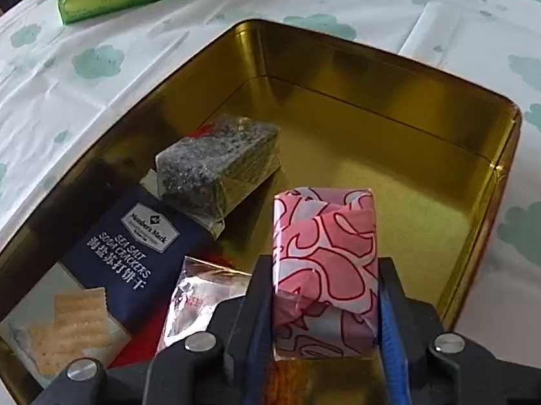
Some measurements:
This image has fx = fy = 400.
To grasp the pink-wrapped snack, the gripper must open about 3 cm.
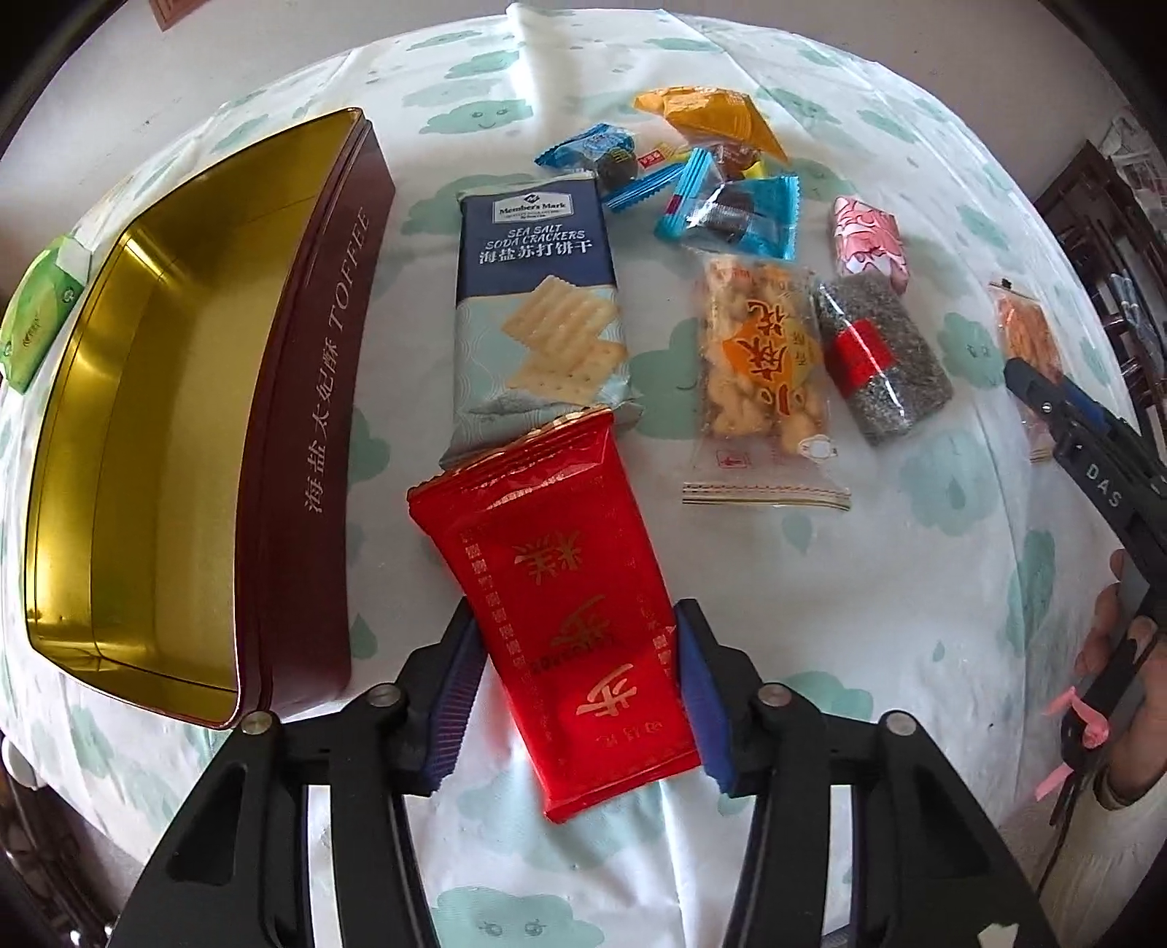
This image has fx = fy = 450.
To grasp the red foil snack packet near (540,534), the gripper must open about 5 cm.
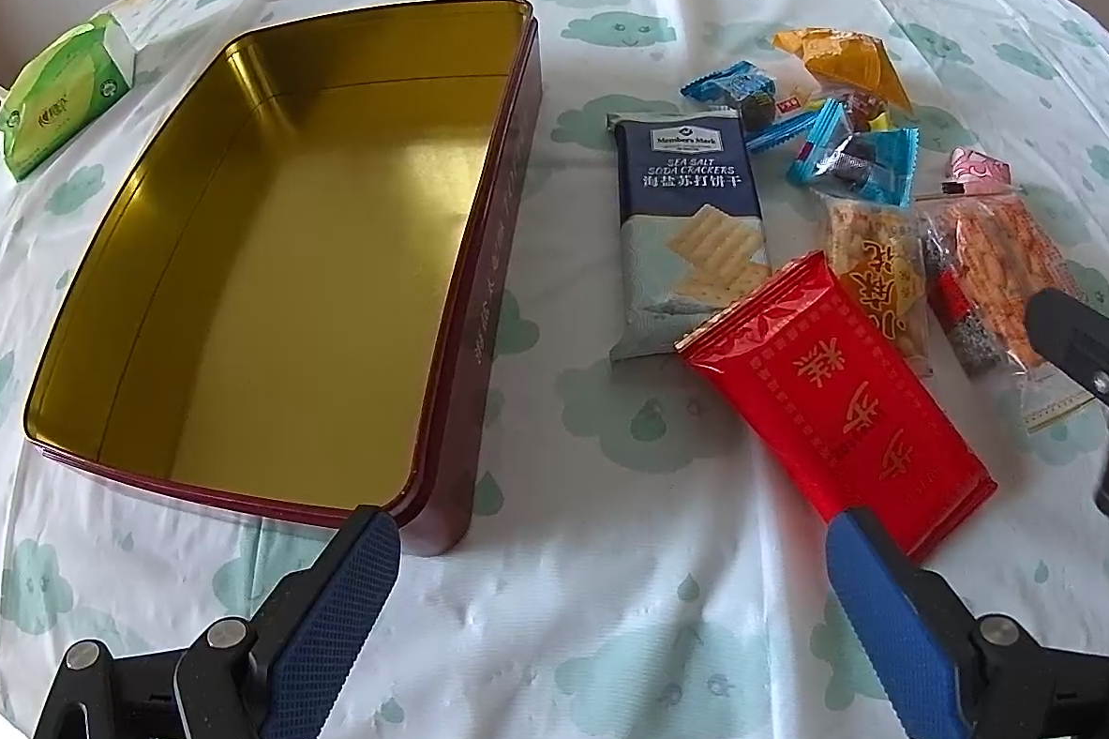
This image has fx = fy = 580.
To grasp the blue cracker pack near (688,200), the gripper must open about 5 cm.
